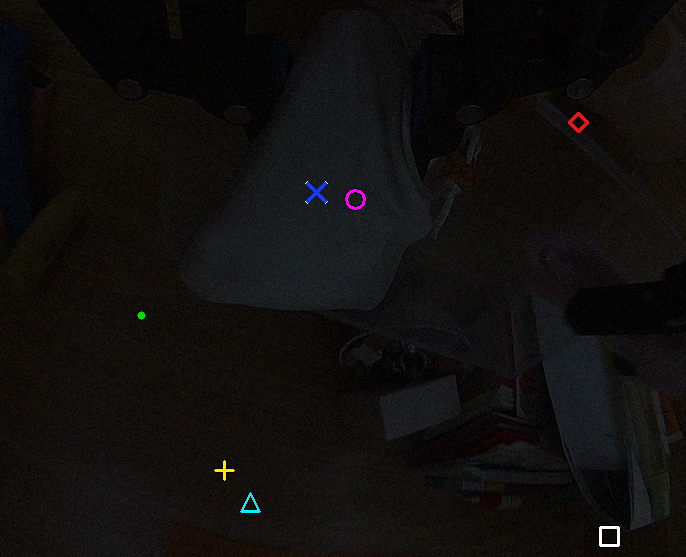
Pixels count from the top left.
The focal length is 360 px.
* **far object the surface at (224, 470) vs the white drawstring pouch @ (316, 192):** the surface at (224, 470)
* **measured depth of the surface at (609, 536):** 26.9 cm
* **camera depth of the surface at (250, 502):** 22.6 cm
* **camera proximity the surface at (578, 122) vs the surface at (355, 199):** the surface at (355, 199)
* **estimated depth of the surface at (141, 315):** 26.8 cm
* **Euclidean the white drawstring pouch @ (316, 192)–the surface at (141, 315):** 24.0 cm
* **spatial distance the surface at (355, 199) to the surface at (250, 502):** 23.5 cm
